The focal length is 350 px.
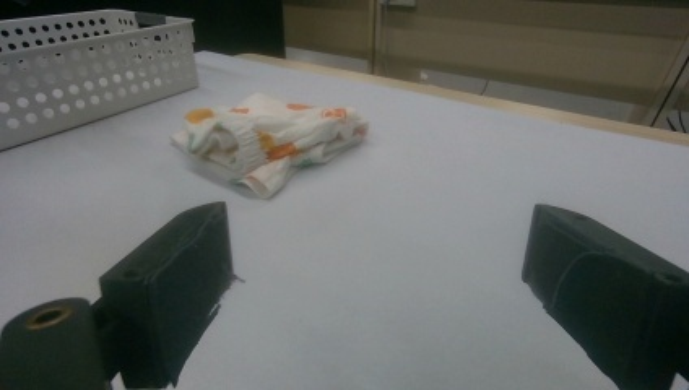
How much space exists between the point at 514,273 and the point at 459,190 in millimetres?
85

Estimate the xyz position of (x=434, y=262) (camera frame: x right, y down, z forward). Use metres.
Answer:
(0.056, 0.040, 0.214)

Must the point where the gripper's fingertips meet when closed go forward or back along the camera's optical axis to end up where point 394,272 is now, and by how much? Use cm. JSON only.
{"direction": "forward", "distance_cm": 9.6}

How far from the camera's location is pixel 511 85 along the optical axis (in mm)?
1585

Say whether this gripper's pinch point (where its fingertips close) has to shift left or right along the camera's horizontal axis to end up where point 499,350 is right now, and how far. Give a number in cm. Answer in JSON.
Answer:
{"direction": "right", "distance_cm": 6.6}

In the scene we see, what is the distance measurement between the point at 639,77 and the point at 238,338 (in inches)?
67.43

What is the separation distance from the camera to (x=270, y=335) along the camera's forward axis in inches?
6.92

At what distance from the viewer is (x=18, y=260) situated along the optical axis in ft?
0.71

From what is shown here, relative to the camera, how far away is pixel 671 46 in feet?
4.01

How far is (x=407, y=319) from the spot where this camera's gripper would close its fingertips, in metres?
0.09

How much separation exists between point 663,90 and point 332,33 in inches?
58.41

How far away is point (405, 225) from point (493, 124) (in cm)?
19.8

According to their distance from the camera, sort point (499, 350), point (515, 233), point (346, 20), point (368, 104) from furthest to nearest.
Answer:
point (346, 20) > point (368, 104) > point (515, 233) > point (499, 350)

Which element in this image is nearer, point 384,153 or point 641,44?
point 384,153

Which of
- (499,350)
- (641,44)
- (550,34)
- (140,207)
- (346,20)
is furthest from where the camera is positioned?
(346,20)

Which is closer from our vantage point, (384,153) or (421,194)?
(421,194)

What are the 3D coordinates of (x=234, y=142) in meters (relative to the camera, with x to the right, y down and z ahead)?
(-0.084, -0.042, 0.274)

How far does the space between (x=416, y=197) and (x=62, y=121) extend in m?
0.36

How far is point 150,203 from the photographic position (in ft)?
0.86

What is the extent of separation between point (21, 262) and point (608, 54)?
1749mm

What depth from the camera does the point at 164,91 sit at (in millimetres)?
441

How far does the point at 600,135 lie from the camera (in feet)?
1.13

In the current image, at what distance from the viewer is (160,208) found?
259 mm

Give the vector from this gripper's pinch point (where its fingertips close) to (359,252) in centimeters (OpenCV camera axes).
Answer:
(0.2, 2.7, 10.9)

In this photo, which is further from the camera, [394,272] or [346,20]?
[346,20]

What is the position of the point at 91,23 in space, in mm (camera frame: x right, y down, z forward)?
(-374, -257, 521)

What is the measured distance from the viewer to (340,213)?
0.25 m
